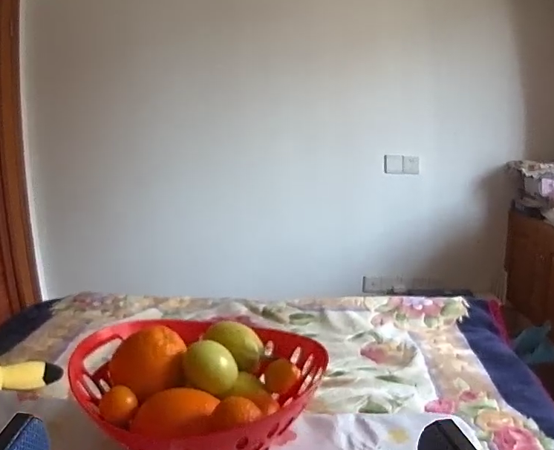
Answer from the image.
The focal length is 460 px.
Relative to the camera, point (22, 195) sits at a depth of 213.2 centimetres.
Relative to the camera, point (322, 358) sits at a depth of 40.4 centimetres.
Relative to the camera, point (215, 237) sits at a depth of 223.5 centimetres.
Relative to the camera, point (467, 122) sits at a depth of 205.1 centimetres.
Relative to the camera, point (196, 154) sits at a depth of 215.8 centimetres.
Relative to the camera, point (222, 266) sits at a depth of 226.3 centimetres.
